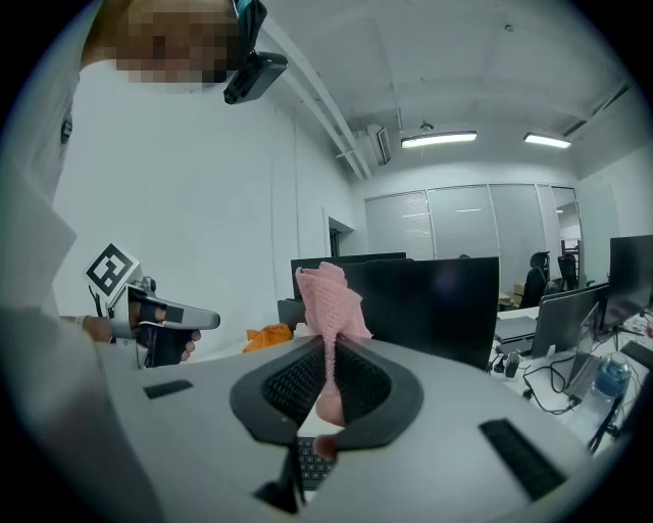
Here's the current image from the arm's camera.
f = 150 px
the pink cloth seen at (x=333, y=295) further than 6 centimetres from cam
Yes
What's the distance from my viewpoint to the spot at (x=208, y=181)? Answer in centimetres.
68.9 centimetres
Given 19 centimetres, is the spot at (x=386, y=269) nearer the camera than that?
No
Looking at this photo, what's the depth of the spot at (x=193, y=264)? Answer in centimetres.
62.9 centimetres
